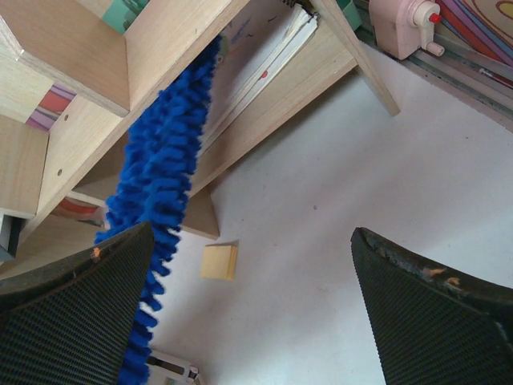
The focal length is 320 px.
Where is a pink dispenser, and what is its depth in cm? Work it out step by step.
Pixel: (403, 23)
Opposite edges: (375, 30), (433, 26)
Span in the image = √((433 - 375)² + (30 - 26)²) = 58 px
Real span ≈ 7.3 cm
Depth = focal length × real span / span in the image = 320 × 7.3 / 58 = 40.3 cm
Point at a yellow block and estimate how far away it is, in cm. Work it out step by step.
Pixel: (220, 258)
Opposite edges: (217, 278), (220, 245)
Span in the image = √((220 - 217)² + (278 - 245)²) = 33 px
Real span ≈ 5.2 cm
Depth = focal length × real span / span in the image = 320 × 5.2 / 33 = 50.4 cm
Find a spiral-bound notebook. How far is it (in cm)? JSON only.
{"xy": [269, 31], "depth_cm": 36.6}
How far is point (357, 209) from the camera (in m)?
0.389
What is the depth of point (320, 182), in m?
0.435
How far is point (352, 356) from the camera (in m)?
0.340
